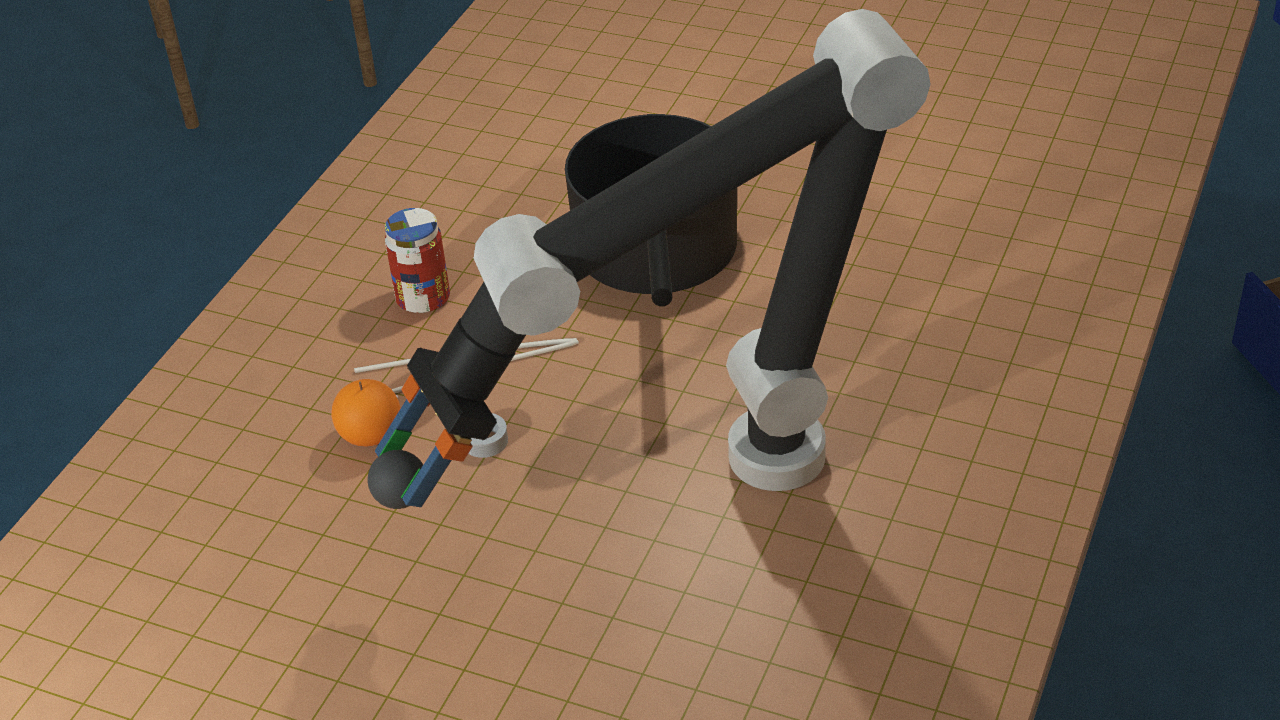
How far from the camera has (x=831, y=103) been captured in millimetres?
1667

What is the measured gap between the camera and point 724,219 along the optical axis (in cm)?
216.5

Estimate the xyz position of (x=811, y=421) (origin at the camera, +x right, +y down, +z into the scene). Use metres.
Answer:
(0.172, 0.062, 1.893)

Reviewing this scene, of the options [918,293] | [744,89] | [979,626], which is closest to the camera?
[979,626]

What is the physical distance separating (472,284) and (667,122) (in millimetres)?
303

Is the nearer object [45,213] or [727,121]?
[727,121]

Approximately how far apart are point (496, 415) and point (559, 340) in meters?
0.15

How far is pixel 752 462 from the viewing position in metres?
1.92

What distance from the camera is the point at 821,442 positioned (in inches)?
76.39

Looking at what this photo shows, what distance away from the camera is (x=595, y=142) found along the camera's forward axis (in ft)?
7.37

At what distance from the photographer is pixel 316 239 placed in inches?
90.33

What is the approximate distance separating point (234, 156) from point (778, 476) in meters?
2.21

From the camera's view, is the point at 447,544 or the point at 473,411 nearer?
the point at 473,411

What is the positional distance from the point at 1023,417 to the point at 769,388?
0.32 meters

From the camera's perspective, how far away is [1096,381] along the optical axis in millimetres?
2037

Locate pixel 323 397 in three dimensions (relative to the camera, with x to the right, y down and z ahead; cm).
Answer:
(-34.8, 4.1, 208.2)

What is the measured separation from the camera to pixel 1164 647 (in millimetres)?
2779

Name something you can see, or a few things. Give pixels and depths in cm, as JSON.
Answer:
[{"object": "jar", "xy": [416, 260], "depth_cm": 212.2}]
